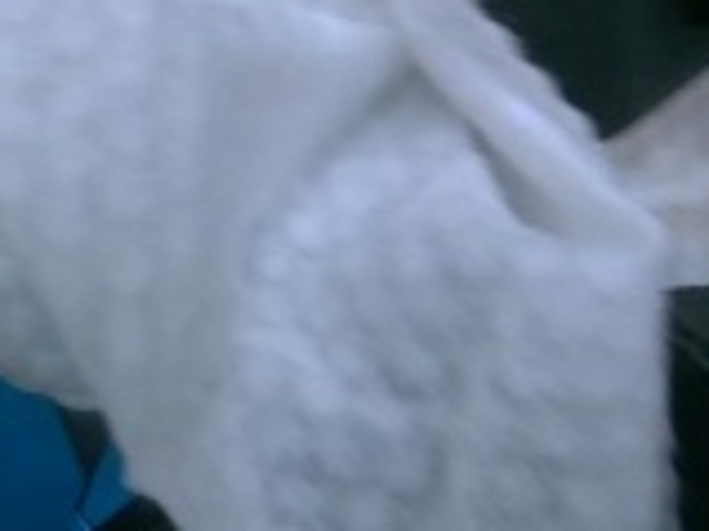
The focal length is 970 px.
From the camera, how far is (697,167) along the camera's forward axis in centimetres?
10.7

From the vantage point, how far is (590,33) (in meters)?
0.084

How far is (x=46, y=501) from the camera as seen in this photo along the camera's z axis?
0.076 m

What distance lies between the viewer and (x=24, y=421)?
77 millimetres

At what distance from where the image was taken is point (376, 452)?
70 mm

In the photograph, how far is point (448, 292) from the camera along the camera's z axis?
0.072 m
